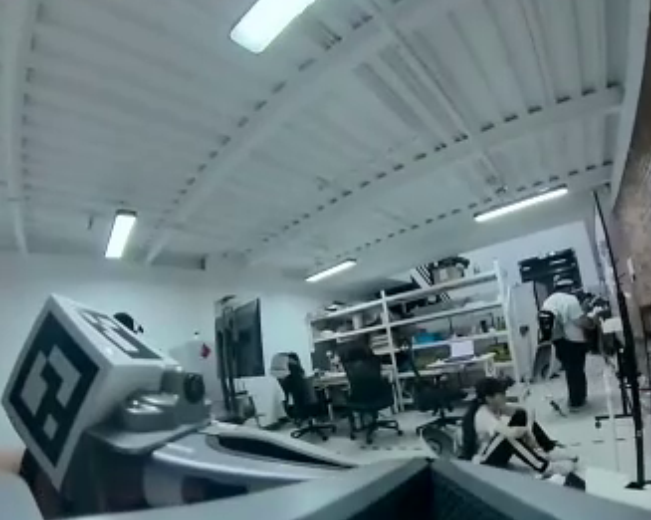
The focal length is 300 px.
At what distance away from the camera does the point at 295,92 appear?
6.608 ft

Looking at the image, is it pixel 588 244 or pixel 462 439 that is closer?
pixel 462 439

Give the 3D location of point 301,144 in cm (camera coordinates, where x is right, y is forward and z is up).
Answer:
(-24.7, 282.8, 105.2)

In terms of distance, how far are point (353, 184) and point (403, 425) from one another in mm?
3026

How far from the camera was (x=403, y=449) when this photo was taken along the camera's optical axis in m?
2.580

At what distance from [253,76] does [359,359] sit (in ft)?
10.797

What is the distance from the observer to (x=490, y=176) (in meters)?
3.302

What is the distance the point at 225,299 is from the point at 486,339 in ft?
10.982

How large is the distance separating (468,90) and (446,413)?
339.1 centimetres

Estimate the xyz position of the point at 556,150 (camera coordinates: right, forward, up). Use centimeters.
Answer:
(248.1, 269.4, 138.2)

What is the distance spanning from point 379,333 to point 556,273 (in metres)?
3.061

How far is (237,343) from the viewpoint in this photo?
9.724ft

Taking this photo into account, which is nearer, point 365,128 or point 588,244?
point 365,128

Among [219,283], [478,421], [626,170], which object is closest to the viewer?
[478,421]

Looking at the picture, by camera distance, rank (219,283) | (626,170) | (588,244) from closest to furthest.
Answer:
(626,170) → (588,244) → (219,283)

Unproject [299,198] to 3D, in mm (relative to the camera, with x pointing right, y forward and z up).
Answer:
(-320, 3767, 738)

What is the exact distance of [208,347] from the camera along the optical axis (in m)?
4.176

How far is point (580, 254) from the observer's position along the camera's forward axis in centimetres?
345.2

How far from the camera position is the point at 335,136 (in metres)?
2.737

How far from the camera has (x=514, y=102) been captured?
2141 millimetres

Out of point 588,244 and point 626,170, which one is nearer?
point 626,170

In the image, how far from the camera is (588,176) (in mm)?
2918

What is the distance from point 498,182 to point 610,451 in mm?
3276
